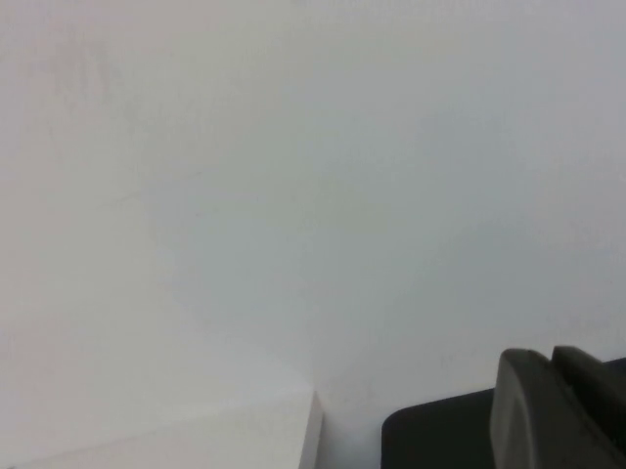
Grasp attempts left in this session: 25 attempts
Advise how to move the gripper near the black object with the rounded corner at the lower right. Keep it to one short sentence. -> Move slowly and keep the fingertips from knocking or scraping it.
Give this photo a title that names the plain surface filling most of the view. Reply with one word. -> Wall
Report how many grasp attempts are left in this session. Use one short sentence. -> There are 25 attempts left.
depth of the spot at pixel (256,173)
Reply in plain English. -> Approximately 0.678 metres.
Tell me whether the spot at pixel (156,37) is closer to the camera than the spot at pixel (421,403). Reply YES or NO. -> YES
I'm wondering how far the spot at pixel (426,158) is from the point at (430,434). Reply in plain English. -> roughly 0.327 metres
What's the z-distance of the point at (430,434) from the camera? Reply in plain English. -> It's about 0.712 metres away.
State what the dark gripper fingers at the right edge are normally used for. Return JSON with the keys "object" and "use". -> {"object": "gripper fingers", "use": "grasping and holding objects"}
